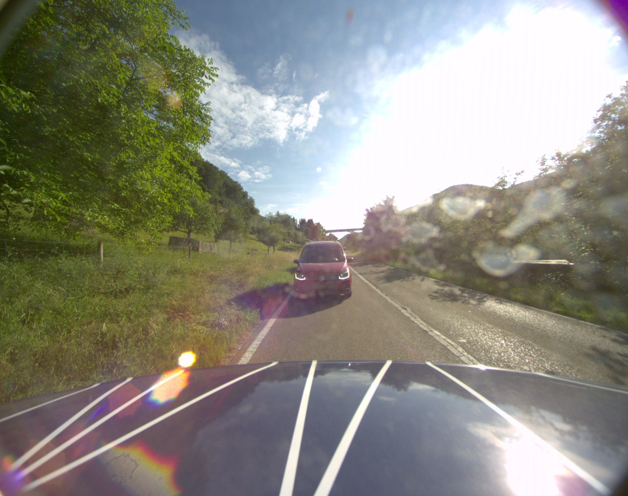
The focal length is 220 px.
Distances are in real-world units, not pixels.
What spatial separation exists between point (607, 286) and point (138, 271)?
13463 mm

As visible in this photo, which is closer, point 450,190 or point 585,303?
point 585,303

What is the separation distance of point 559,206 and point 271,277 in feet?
36.4

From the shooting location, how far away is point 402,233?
85.8 feet

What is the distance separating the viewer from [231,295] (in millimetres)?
7574

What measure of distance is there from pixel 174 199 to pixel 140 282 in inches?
175

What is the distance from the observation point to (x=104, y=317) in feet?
13.6

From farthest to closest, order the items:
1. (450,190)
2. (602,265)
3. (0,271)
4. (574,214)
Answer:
(450,190) → (574,214) → (602,265) → (0,271)

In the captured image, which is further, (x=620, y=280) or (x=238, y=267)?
(x=238, y=267)

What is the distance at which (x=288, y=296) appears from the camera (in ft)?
25.8

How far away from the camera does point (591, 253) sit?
18.1ft

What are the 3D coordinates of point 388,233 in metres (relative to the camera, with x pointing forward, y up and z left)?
(24.05, 1.56, -8.19)

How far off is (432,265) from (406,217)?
14.8 metres

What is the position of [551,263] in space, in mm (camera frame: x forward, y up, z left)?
(9279, -657, -10041)

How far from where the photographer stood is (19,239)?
8.51 m

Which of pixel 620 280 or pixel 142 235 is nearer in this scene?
pixel 620 280

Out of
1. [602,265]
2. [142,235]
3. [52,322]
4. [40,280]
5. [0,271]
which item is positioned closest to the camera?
[52,322]

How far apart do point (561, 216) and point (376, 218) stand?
23.6 meters

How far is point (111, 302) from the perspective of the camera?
5052 mm

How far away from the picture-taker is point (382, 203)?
3343cm

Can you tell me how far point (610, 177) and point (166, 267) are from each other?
12.6 m

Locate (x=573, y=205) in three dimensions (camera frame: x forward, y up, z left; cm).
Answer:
(669, 127, -789)

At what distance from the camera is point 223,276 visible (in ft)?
30.0
